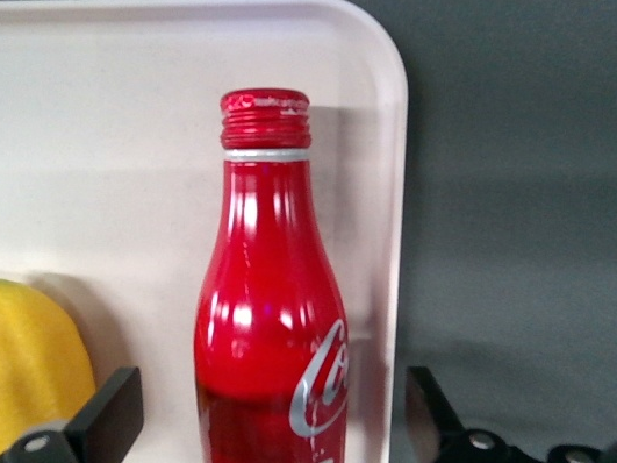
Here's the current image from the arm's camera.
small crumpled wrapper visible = N.
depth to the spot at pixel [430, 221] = 0.175 meters.
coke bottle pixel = [270, 327]
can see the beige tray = Y.
